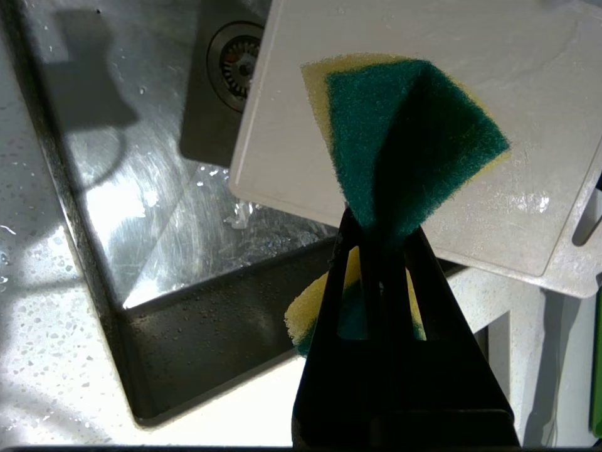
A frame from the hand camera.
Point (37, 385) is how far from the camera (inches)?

11.2 inches

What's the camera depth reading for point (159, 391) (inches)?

14.6 inches

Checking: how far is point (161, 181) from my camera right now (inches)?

20.3 inches

